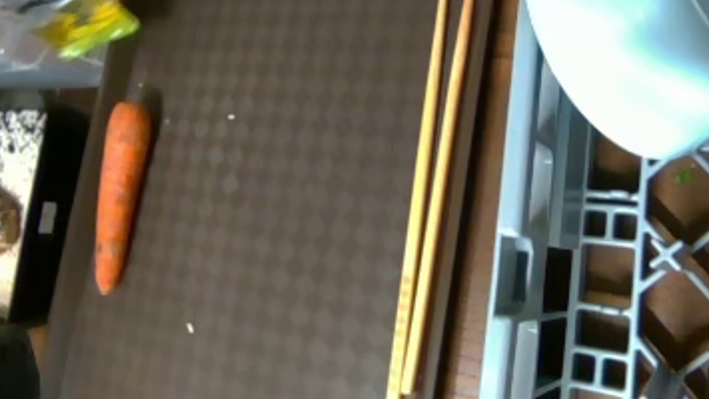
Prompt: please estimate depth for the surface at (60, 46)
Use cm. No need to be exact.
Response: Approx. 46 centimeters.

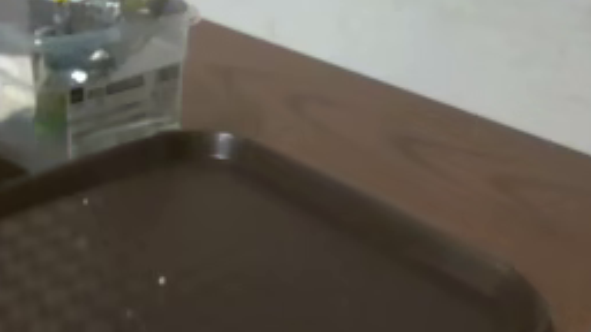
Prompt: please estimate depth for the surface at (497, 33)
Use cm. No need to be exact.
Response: Approx. 64 centimeters.

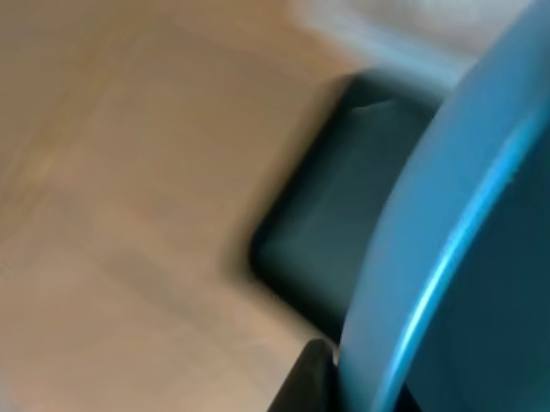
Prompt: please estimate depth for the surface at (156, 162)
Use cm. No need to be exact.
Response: Approx. 49 centimeters.

